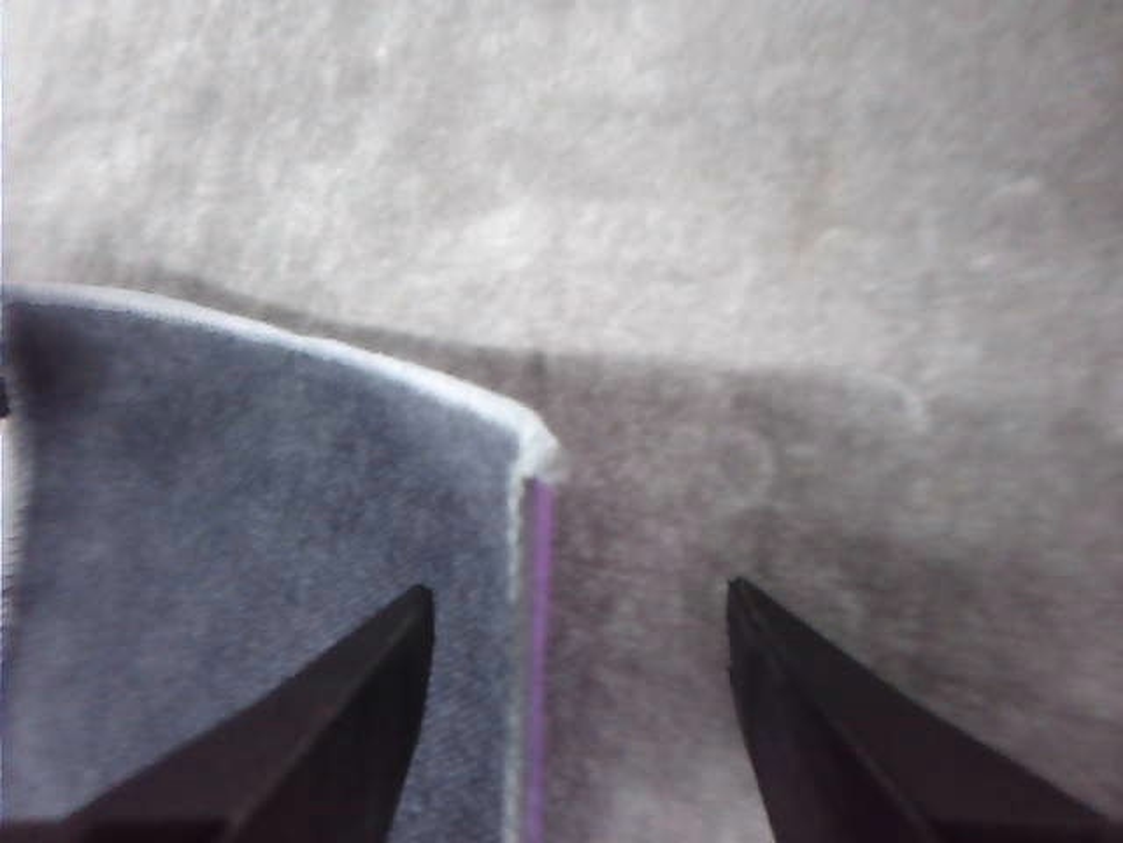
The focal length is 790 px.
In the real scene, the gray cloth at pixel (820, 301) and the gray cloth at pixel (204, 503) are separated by 0.166 m, point to point.
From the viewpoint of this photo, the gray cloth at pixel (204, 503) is 0.212 m away.
